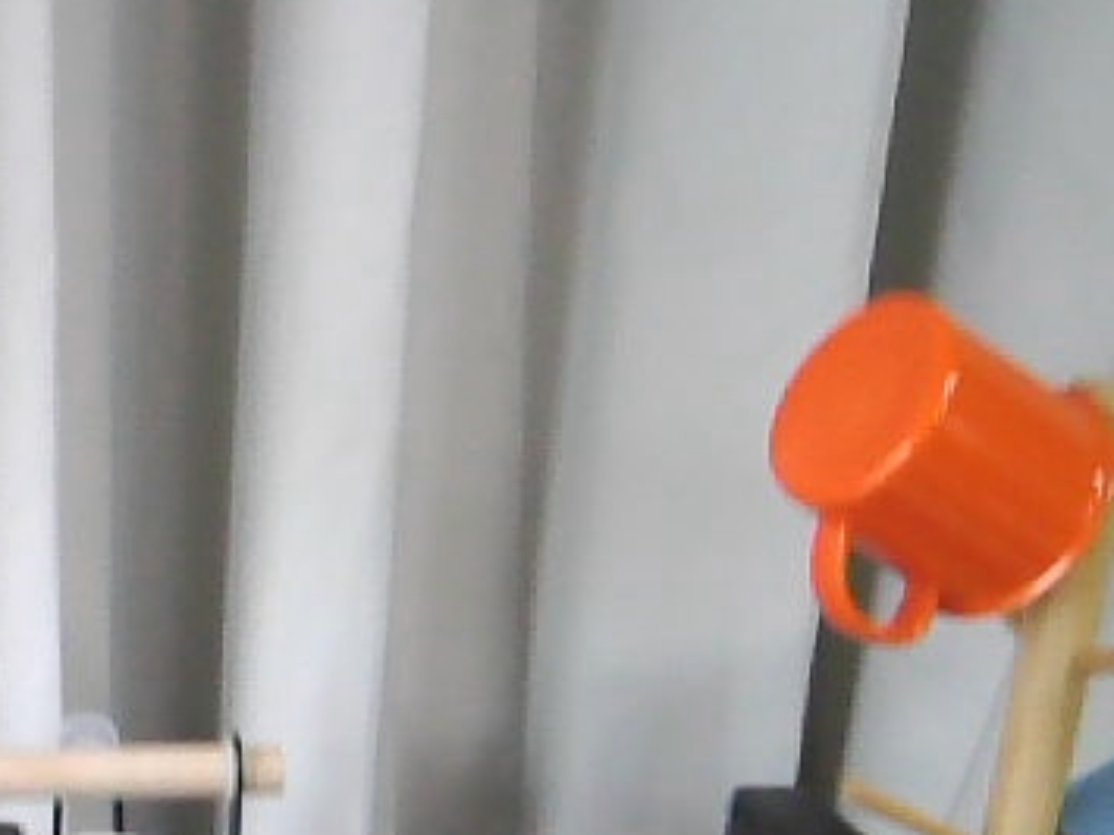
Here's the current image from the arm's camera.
(1) For the orange mug at [952, 469], is its width over 4.9 centimeters? Reply YES or NO.
Solution: YES
(2) Would you say the wooden mug tree at [1062, 657] or the orange mug at [952, 469] is farther from the camera?
Solution: Probably the wooden mug tree.
